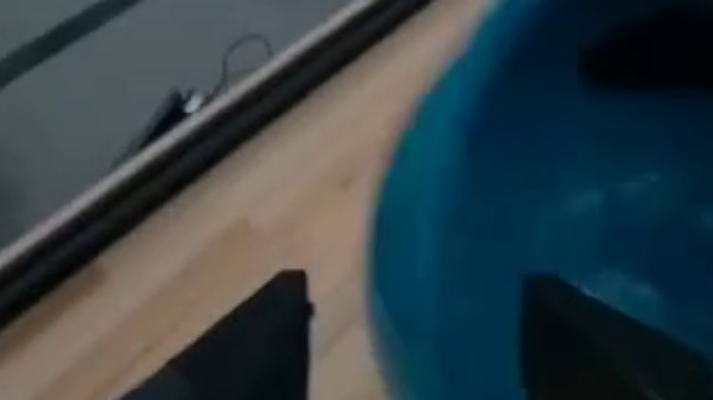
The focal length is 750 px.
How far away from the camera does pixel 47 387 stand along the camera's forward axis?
378 mm

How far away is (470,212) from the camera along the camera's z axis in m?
0.194

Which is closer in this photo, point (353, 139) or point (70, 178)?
point (353, 139)

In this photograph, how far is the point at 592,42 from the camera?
0.657ft

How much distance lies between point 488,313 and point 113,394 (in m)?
0.251

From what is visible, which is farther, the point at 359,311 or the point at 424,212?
the point at 359,311

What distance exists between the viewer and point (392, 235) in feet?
0.445

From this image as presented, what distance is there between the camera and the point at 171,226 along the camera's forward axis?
431 millimetres

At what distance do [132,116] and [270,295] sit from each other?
1555 mm

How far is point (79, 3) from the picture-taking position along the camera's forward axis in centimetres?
176.2

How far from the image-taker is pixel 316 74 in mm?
482

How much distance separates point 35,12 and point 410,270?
184.7 cm

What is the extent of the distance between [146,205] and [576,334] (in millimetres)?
374

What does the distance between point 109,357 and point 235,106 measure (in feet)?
0.553

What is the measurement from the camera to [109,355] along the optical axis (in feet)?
1.270

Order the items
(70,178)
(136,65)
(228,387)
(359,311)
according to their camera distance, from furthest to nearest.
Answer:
(136,65) > (70,178) > (359,311) > (228,387)

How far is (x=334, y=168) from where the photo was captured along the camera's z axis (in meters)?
0.453

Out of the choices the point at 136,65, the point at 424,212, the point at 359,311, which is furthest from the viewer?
the point at 136,65

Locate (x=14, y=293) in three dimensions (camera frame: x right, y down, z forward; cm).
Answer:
(-18.1, 4.9, 39.6)

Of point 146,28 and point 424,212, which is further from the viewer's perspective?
point 146,28

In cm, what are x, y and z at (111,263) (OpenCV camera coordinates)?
(-13.7, 3.5, 41.7)

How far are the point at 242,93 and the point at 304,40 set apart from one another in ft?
0.200

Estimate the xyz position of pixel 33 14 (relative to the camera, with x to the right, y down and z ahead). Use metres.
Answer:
(-0.761, -0.436, 1.742)
